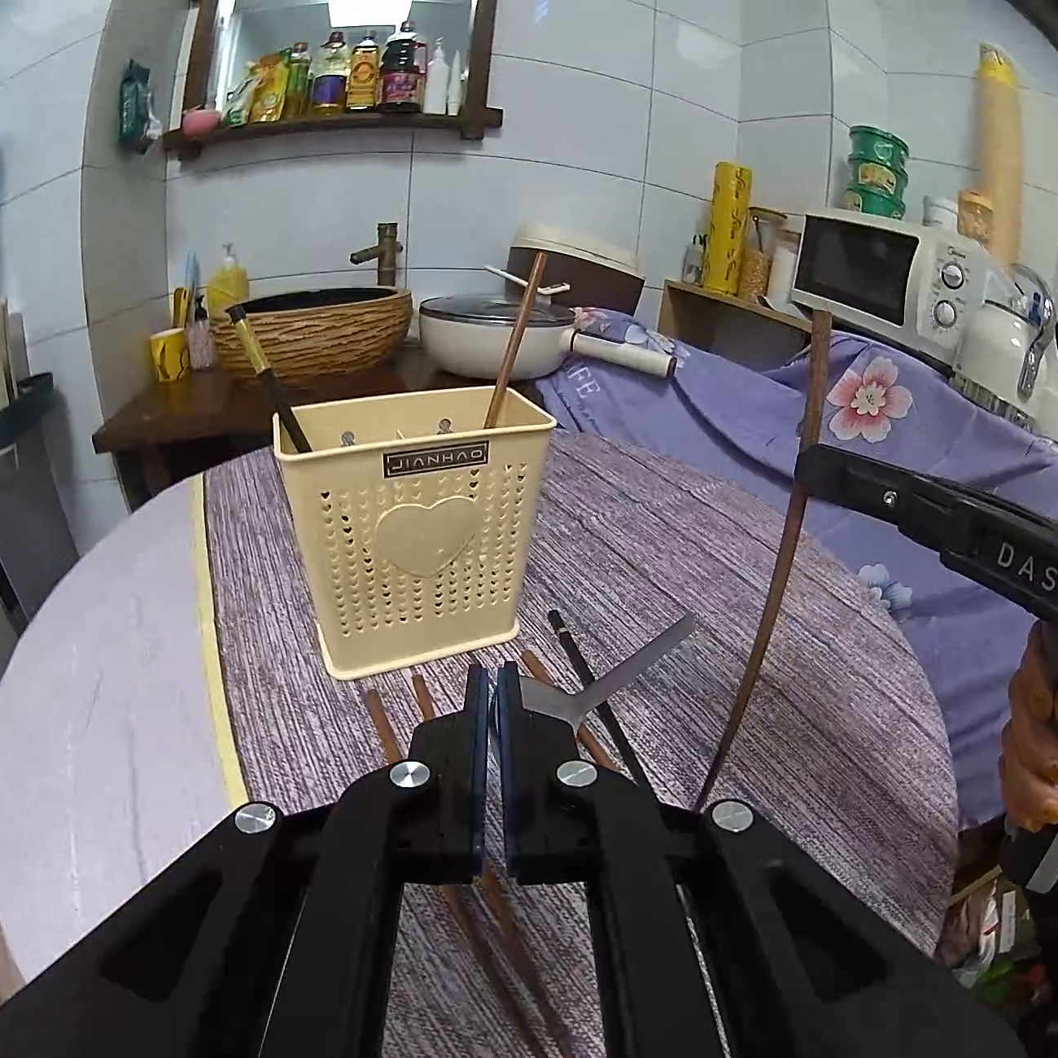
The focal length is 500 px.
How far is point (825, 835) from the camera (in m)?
0.206
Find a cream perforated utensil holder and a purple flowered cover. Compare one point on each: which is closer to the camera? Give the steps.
Cream perforated utensil holder: pixel (412, 504), depth ≈ 24.6 cm
Purple flowered cover: pixel (723, 417), depth ≈ 75.4 cm
Depths: 24.6 < 75.4
Closer: cream perforated utensil holder
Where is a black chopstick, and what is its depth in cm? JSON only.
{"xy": [579, 662], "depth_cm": 31.6}
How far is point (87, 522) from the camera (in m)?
0.768
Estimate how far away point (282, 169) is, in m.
0.814
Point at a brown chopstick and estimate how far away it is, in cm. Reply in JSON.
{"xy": [461, 912], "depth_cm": 18.4}
